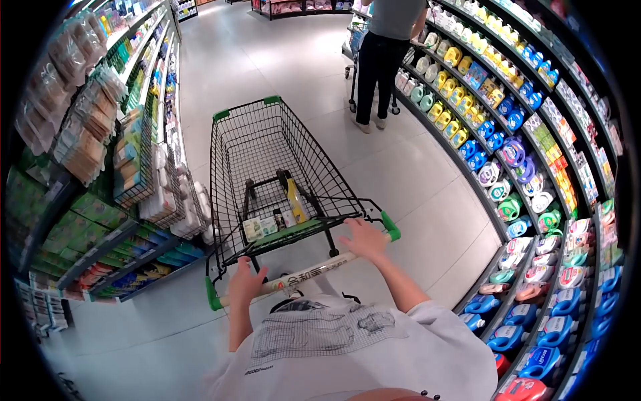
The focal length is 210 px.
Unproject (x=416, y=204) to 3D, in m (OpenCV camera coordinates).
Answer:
(0.844, 0.018, 1.648)

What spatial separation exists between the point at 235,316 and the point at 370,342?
11.01 inches

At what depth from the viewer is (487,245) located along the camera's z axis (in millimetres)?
1562

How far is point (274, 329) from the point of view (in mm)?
263

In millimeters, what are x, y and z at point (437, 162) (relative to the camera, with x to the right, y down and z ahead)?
(1229, -414, 1871)

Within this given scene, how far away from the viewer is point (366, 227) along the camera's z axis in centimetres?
50.5

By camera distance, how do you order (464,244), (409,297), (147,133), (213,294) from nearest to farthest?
(409,297)
(213,294)
(147,133)
(464,244)

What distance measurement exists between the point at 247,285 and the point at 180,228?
0.608 meters

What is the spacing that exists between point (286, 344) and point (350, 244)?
30.9cm

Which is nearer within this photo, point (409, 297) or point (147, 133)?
point (409, 297)

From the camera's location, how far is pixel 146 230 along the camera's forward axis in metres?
0.636

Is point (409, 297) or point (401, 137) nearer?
point (409, 297)

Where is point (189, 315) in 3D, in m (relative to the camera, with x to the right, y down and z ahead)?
(-1.031, 0.904, 1.200)

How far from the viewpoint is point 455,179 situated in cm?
182.8

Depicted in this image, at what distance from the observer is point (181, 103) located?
6.476ft

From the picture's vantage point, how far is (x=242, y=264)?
45.5cm

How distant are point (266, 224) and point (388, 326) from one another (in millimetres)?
806

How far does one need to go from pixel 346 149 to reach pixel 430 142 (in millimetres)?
1048

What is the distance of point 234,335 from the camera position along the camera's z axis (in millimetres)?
335

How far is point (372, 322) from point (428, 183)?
1.802 meters

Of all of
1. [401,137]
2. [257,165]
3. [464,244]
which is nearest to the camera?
[257,165]

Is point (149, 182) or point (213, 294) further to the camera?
point (149, 182)

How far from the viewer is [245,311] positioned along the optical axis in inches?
14.35
